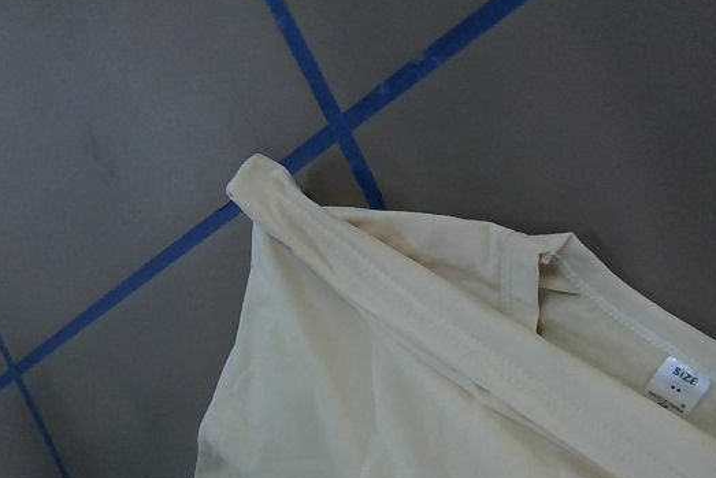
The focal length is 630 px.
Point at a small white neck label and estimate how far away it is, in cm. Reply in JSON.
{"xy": [678, 386], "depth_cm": 26.9}
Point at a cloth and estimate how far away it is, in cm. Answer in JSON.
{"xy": [437, 441], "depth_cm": 32.6}
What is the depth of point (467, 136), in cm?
29.0
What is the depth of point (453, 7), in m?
0.279
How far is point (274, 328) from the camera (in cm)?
35.4
